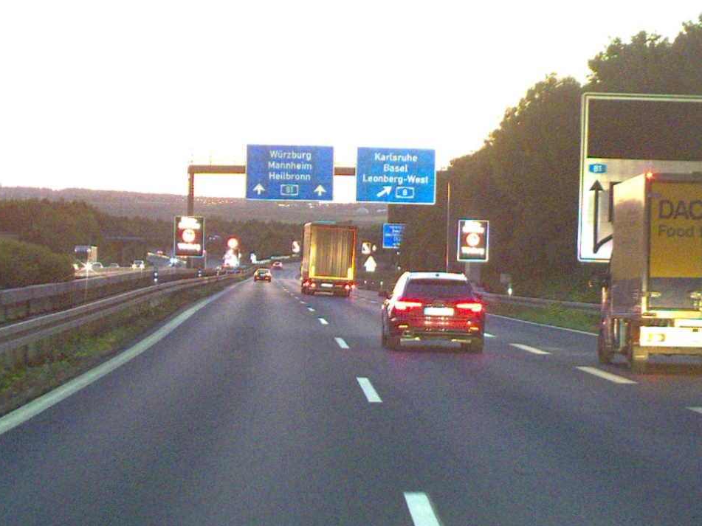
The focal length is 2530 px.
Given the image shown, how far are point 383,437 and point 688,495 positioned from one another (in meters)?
6.11

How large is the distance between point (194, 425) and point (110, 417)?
1.44 m

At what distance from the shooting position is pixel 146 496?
1723cm

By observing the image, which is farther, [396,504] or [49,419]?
[49,419]

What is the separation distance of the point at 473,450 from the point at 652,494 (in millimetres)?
4615

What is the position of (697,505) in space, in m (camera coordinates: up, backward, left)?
(-1.61, -16.91, -2.32)

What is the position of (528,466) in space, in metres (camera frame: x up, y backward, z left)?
(-1.61, -20.08, -1.41)

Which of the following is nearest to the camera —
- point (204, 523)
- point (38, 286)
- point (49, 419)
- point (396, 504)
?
point (204, 523)

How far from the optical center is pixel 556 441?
2310 cm

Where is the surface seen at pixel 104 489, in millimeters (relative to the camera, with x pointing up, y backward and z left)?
(-1581, -17742, 1732)

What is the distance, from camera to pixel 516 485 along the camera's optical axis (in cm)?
1840

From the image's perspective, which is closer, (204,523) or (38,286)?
(204,523)

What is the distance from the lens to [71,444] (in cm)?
2208

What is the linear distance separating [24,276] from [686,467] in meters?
17.4

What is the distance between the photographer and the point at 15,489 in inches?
694

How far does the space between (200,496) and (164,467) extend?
7.72ft

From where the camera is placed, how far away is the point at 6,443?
72.3ft

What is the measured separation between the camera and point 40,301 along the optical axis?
34.3 meters

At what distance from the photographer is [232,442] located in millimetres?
22581

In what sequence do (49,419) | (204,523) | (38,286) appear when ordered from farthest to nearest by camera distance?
(38,286)
(49,419)
(204,523)

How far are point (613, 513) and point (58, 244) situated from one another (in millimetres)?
27508

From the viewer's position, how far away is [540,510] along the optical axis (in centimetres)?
1644
